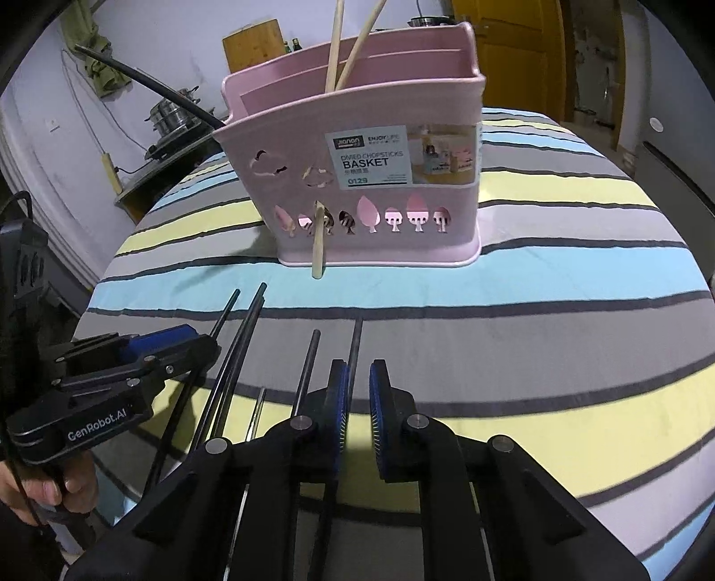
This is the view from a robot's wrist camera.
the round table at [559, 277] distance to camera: 0.132 metres
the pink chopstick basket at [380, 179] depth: 0.129 metres
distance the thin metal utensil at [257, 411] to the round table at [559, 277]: 0.190 metres
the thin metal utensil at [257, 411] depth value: 0.132 metres
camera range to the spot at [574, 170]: 0.188 metres
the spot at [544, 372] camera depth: 0.107 metres
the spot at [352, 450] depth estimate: 0.112 metres
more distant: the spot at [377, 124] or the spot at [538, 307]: the spot at [538, 307]
